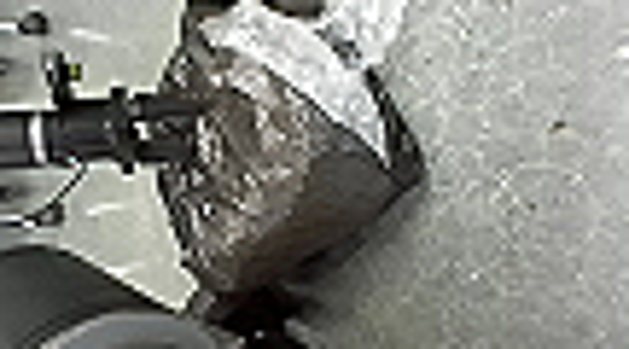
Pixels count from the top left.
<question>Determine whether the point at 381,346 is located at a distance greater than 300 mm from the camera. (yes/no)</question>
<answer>yes</answer>
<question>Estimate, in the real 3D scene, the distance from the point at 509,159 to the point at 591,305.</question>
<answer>144 mm</answer>
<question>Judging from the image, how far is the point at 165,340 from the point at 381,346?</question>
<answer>400 mm</answer>
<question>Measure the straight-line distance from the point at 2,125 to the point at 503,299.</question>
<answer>517 mm</answer>
